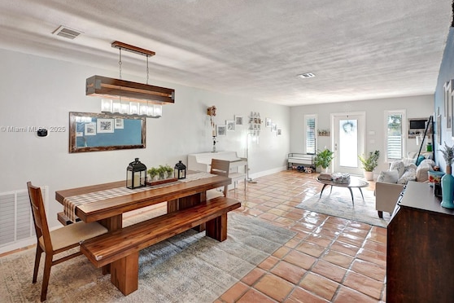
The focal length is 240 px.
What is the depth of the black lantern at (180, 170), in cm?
321.6
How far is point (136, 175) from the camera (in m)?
2.711
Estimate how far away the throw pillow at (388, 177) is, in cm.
387.9
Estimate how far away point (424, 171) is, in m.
3.219
